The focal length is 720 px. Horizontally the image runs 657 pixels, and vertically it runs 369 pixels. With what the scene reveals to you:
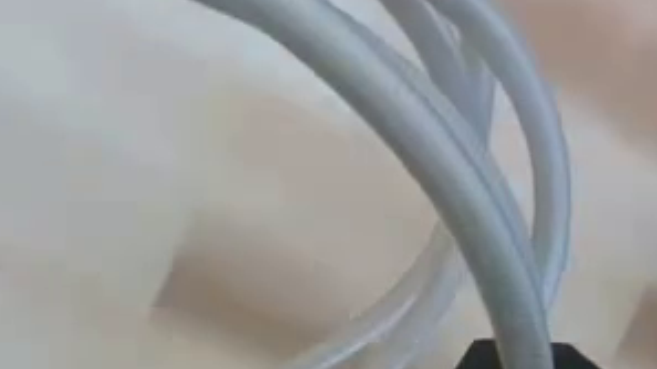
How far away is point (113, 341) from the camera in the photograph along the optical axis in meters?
0.261

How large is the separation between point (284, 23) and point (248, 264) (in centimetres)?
19.0

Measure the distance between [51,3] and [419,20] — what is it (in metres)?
0.178

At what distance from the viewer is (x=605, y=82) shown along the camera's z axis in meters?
0.253

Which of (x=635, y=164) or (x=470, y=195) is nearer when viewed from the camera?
(x=470, y=195)

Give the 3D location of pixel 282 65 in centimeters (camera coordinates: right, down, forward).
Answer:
(-1.5, -4.0, 25.8)

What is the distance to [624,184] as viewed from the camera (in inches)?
9.97

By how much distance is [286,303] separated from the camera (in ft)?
0.848

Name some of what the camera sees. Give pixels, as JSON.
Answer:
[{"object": "coiled cream cable", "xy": [191, 180]}]

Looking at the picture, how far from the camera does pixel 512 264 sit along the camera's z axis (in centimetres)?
8.1

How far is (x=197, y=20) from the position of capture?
0.258 metres

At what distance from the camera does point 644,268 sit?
0.254 meters

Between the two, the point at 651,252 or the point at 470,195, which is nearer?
the point at 470,195

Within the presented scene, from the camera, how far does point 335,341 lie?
0.257 m

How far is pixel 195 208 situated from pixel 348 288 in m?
0.059

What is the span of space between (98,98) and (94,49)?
16mm

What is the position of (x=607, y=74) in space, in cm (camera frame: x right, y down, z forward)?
(10.2, -4.1, 25.3)

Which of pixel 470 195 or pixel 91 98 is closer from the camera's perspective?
pixel 470 195
